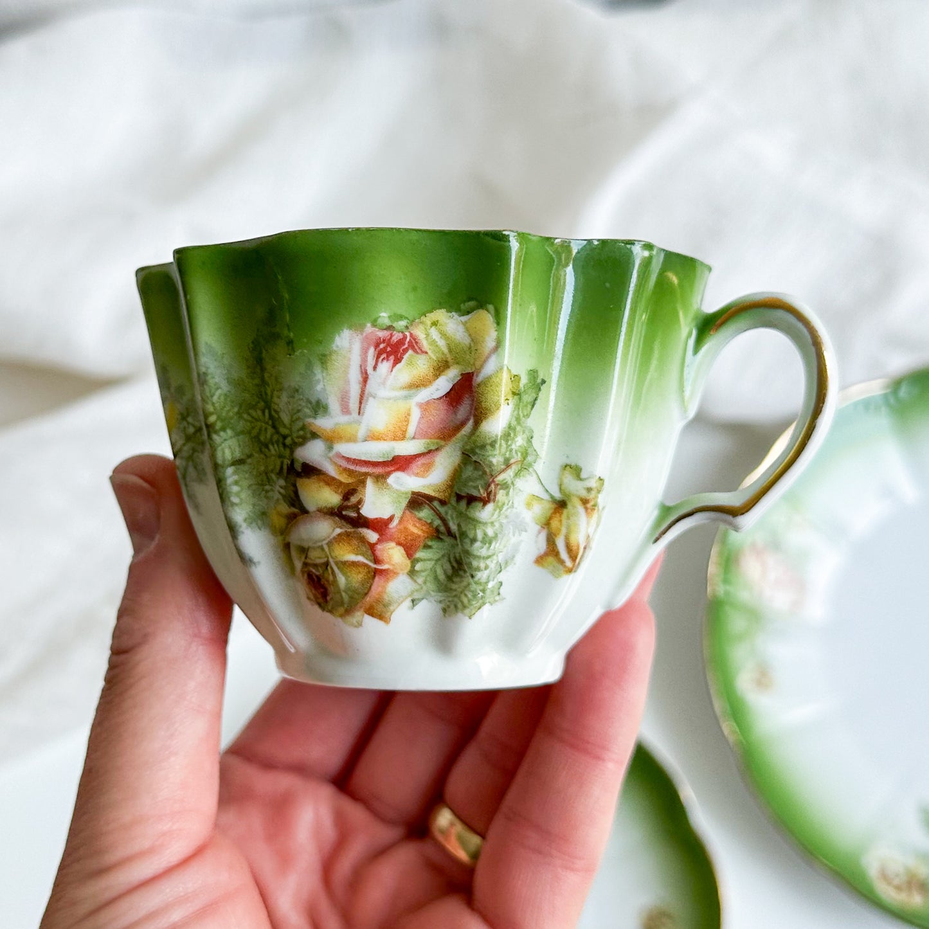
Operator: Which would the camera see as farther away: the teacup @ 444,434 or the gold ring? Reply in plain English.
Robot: The gold ring is the more distant one.
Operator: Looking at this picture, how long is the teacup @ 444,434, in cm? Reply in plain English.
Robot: 9 cm or so.
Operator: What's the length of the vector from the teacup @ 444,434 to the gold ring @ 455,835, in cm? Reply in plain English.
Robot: 10 cm
